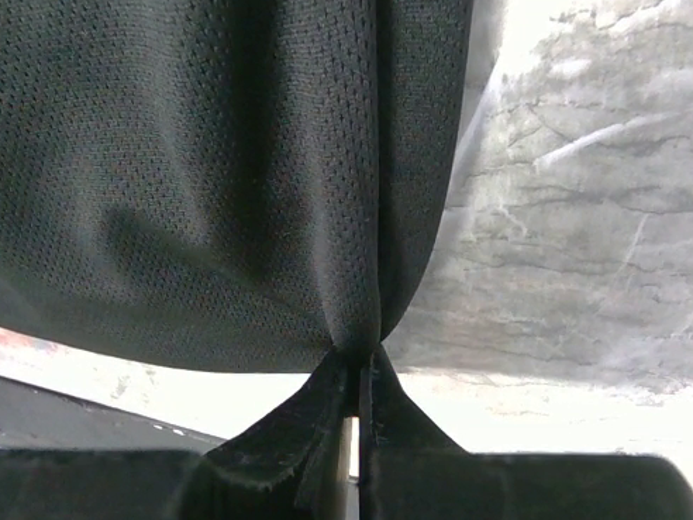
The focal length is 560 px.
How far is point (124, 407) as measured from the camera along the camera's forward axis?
262 mm

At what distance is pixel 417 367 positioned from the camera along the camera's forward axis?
0.148 metres

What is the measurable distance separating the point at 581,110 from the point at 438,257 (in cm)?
4.2

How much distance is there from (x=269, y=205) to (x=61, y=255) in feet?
0.217

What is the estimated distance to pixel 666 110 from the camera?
75 mm

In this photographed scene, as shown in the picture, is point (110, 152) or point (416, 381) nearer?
point (110, 152)

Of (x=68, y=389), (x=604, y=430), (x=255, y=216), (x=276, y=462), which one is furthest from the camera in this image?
(x=68, y=389)

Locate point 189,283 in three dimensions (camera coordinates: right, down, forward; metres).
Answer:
(-0.039, 0.006, 0.139)

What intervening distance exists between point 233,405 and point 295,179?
0.132 m

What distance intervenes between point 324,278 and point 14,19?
0.073 m

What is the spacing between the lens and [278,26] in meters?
0.086

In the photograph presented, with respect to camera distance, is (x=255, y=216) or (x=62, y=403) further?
(x=62, y=403)

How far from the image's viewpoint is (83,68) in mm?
106

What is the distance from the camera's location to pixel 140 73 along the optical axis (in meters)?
0.101

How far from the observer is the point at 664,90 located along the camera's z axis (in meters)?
0.074

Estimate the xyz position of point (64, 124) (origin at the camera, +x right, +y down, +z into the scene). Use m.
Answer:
(-0.058, -0.028, 0.117)

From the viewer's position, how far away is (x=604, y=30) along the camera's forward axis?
0.233 feet

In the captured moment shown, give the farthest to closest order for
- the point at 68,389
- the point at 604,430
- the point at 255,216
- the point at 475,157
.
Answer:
the point at 68,389 > the point at 604,430 > the point at 255,216 > the point at 475,157

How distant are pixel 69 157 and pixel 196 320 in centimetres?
5.1

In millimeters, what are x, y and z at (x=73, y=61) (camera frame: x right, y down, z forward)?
(-50, -36, 106)

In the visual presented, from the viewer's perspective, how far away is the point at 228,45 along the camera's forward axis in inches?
3.45

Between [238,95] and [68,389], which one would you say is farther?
[68,389]
